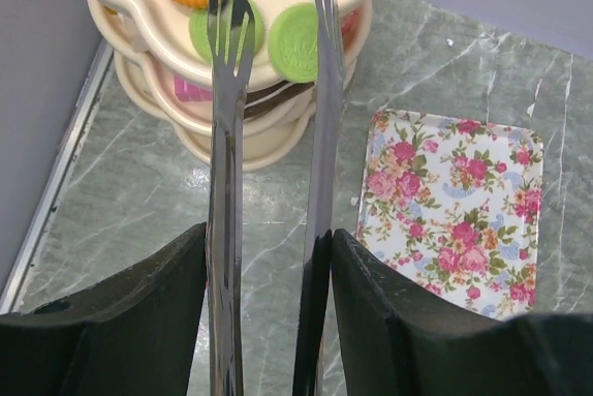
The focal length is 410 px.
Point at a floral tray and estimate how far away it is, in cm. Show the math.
Position in the image: (449, 205)
Edges: (361, 203), (537, 226)
Span in the image = √((537 − 361)² + (226 − 203)²) = 177 px
Actual span ≈ 21.1 cm
Depth = focal length × actual span ÷ span in the image = 410 × 21.1 ÷ 177 = 48.9 cm
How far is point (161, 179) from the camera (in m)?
0.475
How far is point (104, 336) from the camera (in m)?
0.064
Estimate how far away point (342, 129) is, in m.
0.489
